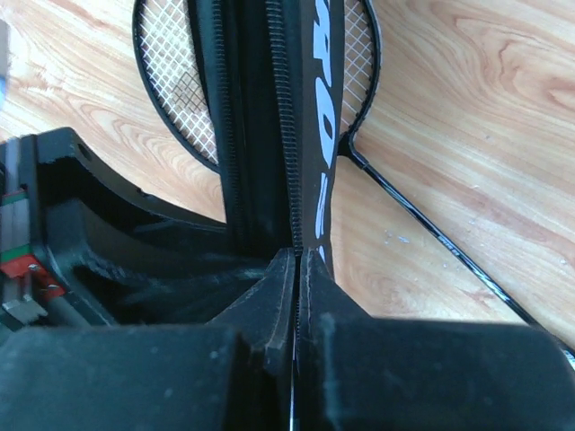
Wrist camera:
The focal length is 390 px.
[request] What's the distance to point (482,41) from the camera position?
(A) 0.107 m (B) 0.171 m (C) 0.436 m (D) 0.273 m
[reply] D
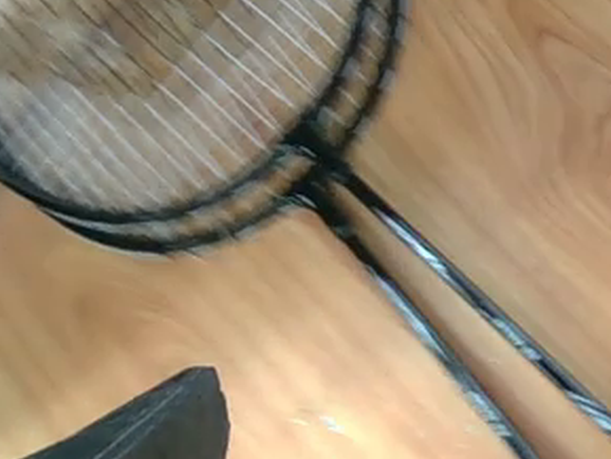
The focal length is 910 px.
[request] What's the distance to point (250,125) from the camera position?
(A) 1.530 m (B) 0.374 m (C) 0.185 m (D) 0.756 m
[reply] B
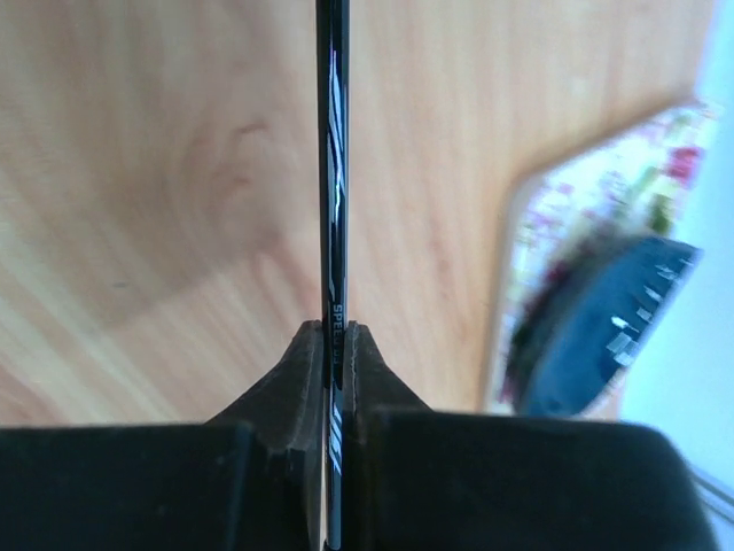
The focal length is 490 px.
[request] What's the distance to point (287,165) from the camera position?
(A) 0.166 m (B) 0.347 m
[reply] A
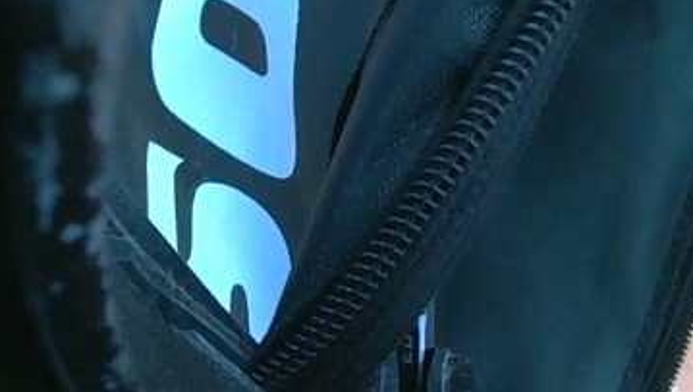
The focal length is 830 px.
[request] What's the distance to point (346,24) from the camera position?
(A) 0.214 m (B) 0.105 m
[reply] A
